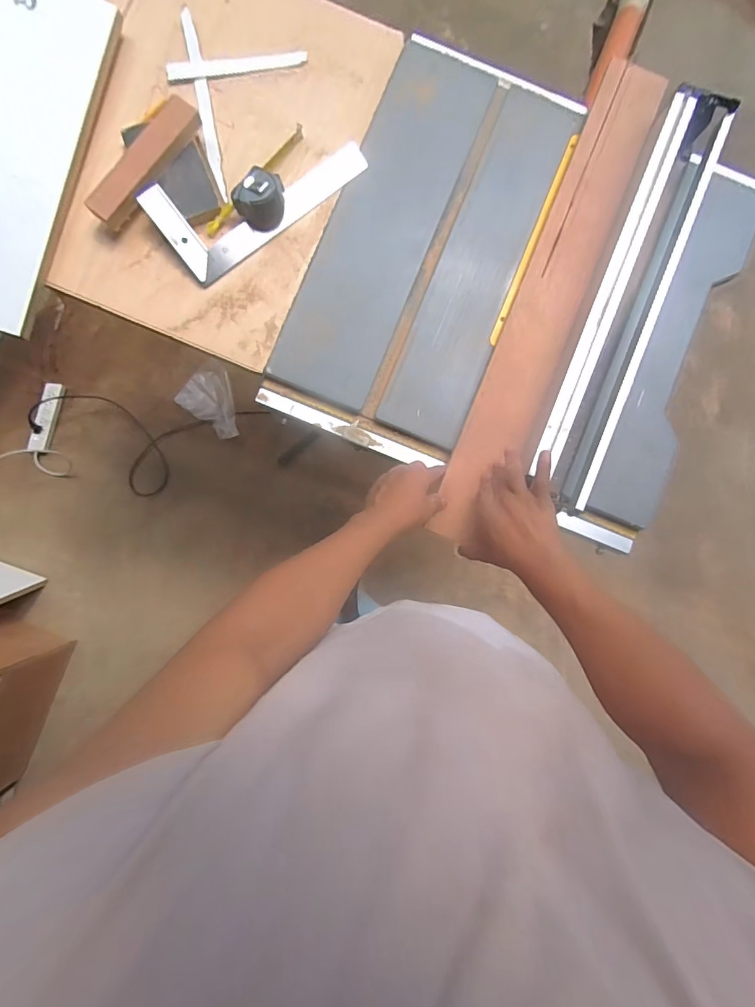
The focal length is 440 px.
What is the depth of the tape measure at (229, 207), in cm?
61.6
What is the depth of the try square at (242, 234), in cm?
63.1
